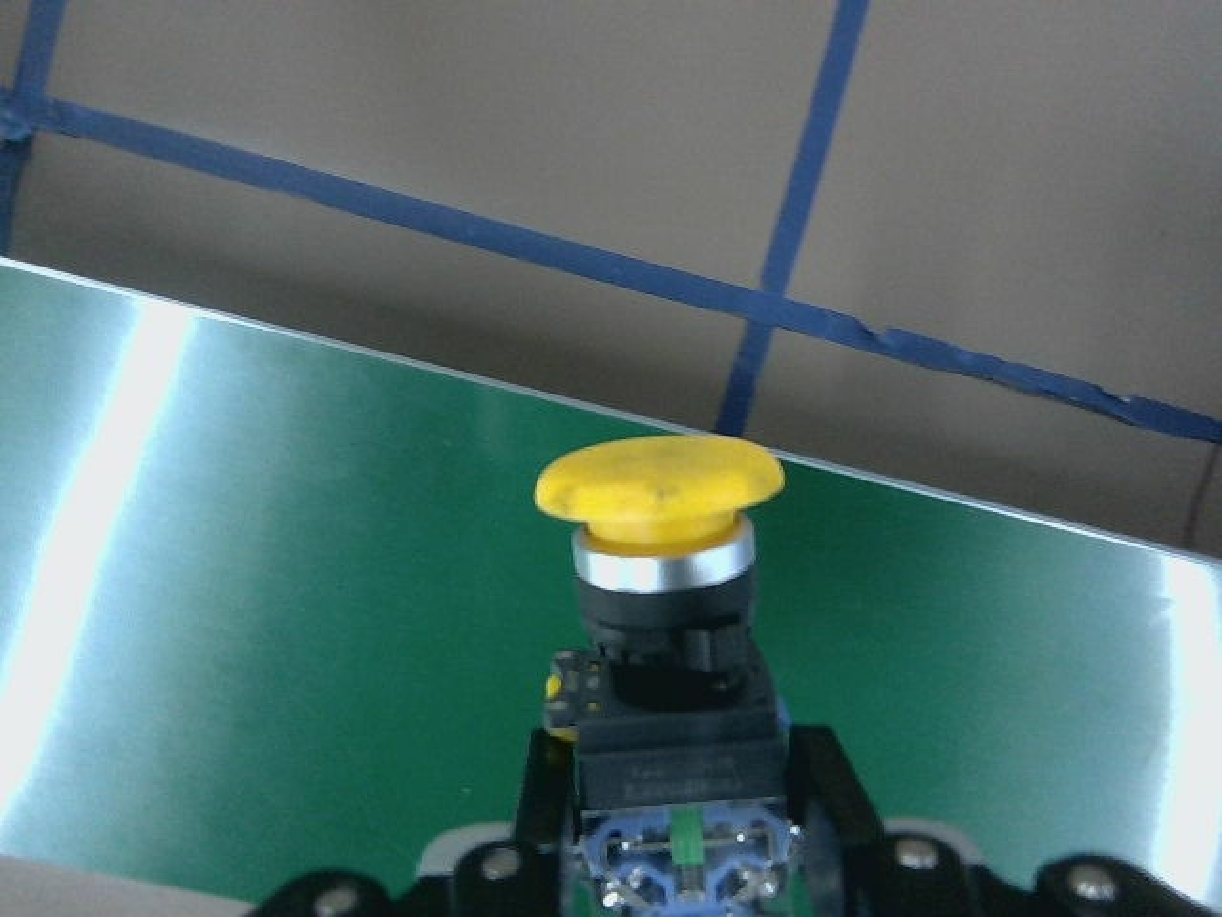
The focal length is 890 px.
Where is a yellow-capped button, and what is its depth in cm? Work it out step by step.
Pixel: (652, 495)
Edges: (535, 495), (772, 495)
Span in pixels = 772 - 535 = 237 px
Real span ≈ 4.0 cm
Distance from the camera = focal length × real span / span in pixels = 890 × 4.0 / 237 = 15.0 cm
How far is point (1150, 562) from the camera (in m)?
0.239
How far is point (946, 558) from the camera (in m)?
0.238
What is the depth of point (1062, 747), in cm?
24.6
